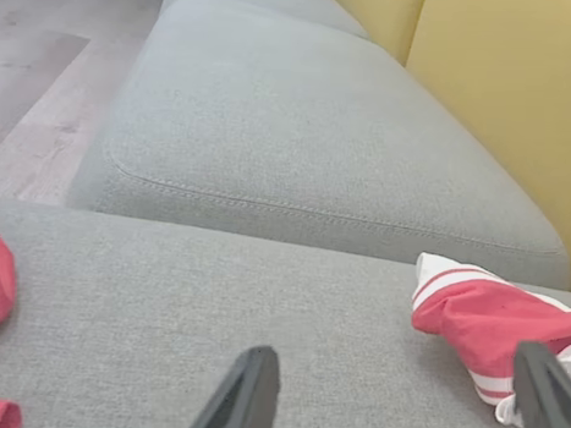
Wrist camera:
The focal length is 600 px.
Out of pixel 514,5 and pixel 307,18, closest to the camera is pixel 514,5.
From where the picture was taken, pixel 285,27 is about 1306 millimeters away.
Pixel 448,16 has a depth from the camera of 1357 millimeters.
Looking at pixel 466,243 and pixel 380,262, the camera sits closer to pixel 380,262.
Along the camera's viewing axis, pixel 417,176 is 686 millimeters out.
